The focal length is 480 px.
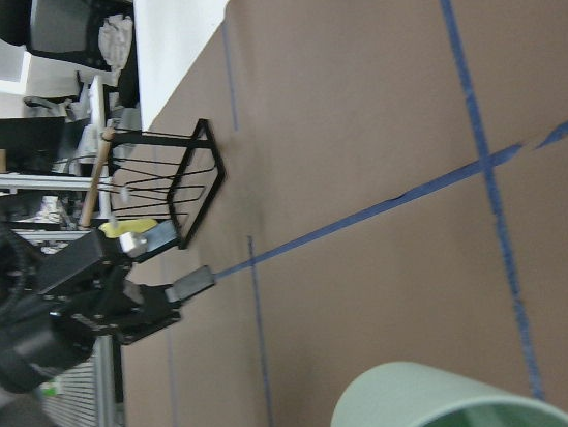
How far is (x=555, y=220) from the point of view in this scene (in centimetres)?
32.8

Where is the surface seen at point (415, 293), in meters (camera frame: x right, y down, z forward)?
(0.121, 0.074, 0.437)

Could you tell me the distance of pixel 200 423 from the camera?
87.6cm

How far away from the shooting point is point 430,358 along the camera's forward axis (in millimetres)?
422

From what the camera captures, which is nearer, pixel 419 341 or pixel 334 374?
pixel 419 341

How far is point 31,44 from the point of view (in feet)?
9.885

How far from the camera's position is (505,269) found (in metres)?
0.360

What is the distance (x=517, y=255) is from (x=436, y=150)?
11.6 cm

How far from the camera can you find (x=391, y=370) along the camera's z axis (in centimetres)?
18.3

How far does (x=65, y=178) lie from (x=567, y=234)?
4.345 feet

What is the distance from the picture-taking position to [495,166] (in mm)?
368

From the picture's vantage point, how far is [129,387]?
4.234ft

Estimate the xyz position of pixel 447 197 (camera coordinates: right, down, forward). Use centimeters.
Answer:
(14.0, -1.4, 40.6)

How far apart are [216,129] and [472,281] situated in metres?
0.540

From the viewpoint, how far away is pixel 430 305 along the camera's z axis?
421 millimetres

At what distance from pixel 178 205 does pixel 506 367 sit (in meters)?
0.726

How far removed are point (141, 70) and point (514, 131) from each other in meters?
1.428

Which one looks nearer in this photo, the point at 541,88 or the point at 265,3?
the point at 541,88

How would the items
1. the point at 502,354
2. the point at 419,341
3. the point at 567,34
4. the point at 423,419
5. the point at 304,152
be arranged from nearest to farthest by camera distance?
1. the point at 423,419
2. the point at 567,34
3. the point at 502,354
4. the point at 419,341
5. the point at 304,152

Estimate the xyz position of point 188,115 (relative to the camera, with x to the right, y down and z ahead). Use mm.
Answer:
(-181, -186, 918)

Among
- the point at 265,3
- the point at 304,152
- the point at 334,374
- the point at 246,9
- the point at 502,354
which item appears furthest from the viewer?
the point at 246,9

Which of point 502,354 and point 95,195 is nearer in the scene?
point 502,354

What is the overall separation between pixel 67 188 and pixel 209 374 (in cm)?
80.7
